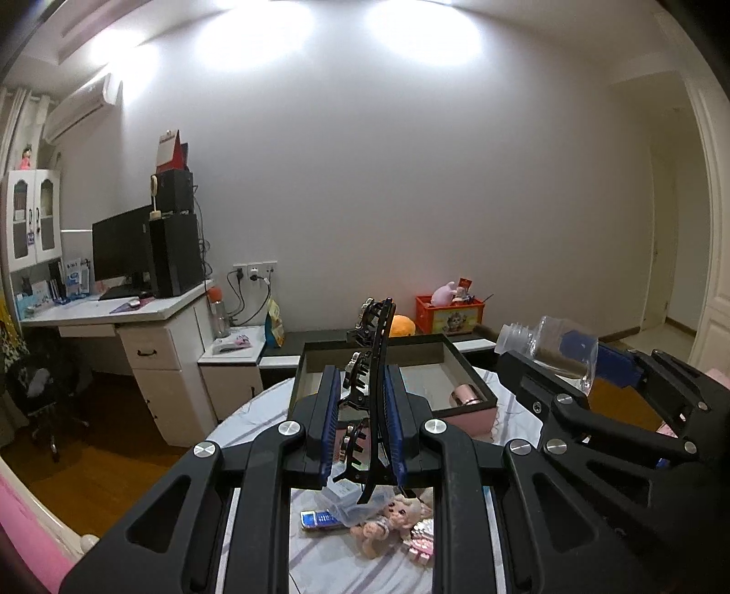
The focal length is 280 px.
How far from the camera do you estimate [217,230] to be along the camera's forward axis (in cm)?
131.9

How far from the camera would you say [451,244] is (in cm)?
146.9

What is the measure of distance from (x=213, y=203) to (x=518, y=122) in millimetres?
1866

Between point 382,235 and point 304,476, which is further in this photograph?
point 382,235

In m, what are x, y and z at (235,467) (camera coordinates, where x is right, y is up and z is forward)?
(-0.034, -0.046, 0.063)

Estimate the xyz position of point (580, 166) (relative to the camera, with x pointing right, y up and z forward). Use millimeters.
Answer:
(1617, 978, 1394)

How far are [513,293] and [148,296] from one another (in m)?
2.06

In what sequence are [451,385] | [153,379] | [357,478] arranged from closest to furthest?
[357,478] → [451,385] → [153,379]

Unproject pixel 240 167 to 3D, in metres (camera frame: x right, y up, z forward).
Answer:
(-0.607, 0.685, 1.242)

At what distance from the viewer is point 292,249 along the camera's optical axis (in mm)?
1390

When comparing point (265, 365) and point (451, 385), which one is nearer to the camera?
point (451, 385)

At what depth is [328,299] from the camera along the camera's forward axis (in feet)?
4.86

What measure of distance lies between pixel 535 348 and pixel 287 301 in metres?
1.42

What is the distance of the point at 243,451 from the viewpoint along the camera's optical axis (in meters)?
0.07

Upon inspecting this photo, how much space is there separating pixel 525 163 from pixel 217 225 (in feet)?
6.03

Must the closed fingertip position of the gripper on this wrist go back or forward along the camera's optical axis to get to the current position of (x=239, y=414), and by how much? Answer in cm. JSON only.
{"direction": "forward", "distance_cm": 26.5}

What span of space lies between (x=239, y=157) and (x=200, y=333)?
902mm

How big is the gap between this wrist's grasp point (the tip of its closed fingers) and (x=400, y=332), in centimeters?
113.5

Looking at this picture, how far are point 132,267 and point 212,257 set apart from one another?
0.47m

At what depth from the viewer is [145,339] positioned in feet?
2.91

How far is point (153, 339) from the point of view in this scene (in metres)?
0.89

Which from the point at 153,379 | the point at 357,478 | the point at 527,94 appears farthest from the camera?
the point at 527,94

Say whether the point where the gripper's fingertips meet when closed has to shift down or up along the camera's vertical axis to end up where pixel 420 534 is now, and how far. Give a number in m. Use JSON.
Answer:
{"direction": "down", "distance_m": 0.182}

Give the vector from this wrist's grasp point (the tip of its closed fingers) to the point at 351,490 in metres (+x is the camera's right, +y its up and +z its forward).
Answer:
(-0.007, -0.142, 0.090)

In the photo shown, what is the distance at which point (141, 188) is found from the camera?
1.19 meters

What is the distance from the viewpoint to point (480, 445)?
70 mm

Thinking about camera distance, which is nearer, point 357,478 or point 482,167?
point 357,478
